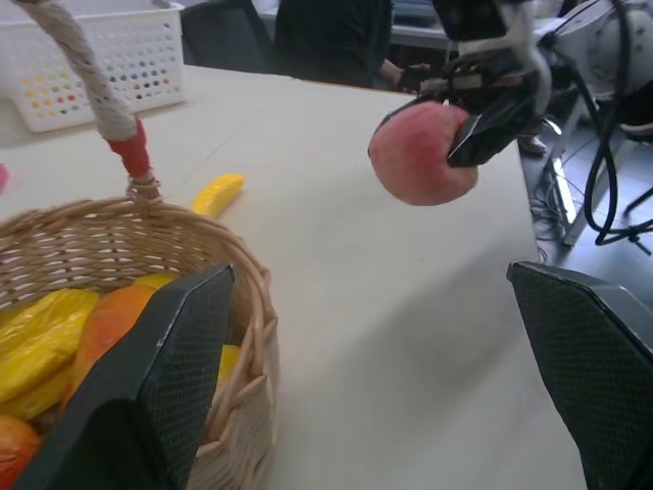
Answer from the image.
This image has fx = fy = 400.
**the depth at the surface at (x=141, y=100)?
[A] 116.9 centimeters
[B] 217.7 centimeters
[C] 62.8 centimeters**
[C] 62.8 centimeters

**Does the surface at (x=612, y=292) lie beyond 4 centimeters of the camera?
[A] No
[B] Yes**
[B] Yes

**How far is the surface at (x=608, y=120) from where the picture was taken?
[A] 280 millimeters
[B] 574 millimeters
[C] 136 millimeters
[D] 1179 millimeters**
[A] 280 millimeters

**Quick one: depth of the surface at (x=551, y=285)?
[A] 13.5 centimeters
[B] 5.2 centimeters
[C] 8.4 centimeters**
[C] 8.4 centimeters

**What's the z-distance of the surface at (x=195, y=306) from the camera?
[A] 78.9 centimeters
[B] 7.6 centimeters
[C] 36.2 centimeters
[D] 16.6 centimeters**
[B] 7.6 centimeters

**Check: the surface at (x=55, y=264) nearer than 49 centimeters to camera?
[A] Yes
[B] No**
[A] Yes

